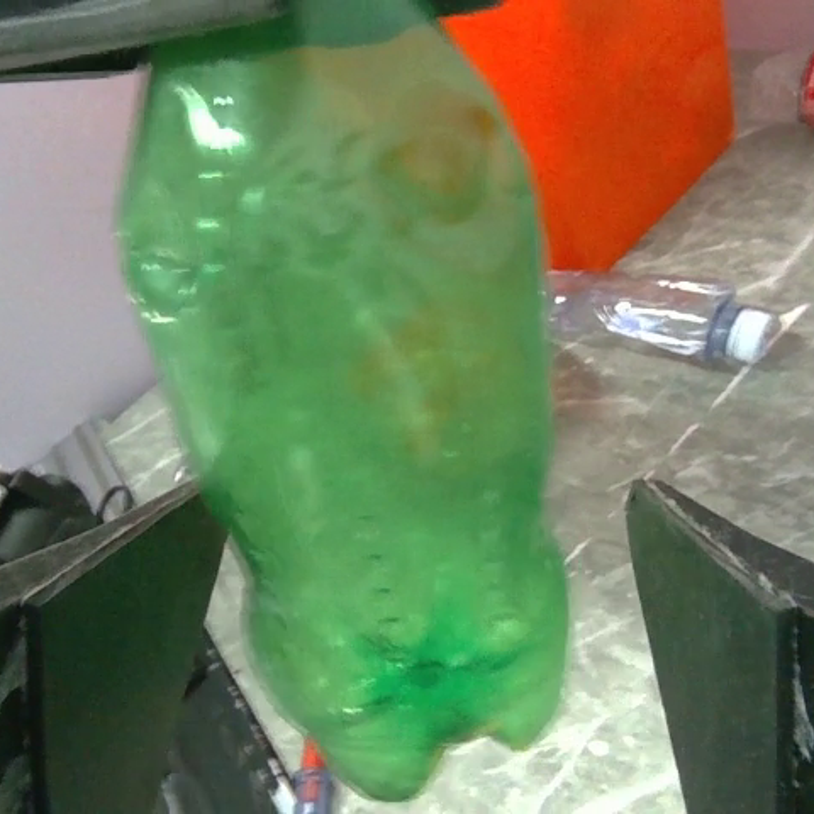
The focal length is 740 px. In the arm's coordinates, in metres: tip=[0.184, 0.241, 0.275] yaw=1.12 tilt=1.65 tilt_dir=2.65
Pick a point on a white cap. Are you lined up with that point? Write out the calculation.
White cap: at (755, 326)
Spot straight below the gripper: (427, 496)
Gap right in the picture ~ 0.101 m
Gap up in the picture ~ 0.253 m
Picture right, in the arm's axes = (cos(yaw), sin(yaw)) = (cos(1.12), sin(1.12)) = (0.436, 0.900)
Picture up, in the arm's axes = (-sin(yaw), cos(yaw)) = (-0.900, 0.436)
Move = gap right * picture right + gap up * picture up = 0.101 * (0.436, 0.900) + 0.253 * (-0.900, 0.436) = (-0.184, 0.201) m
New position = tip + move = (0.184, 0.241) + (-0.184, 0.201) = (0.000, 0.442) m
Length of the move = sqrt((-0.184)**2 + 0.201**2) = 0.273 m
Lined up (within 0.02 m)? 0.273 >= 0.02, so no
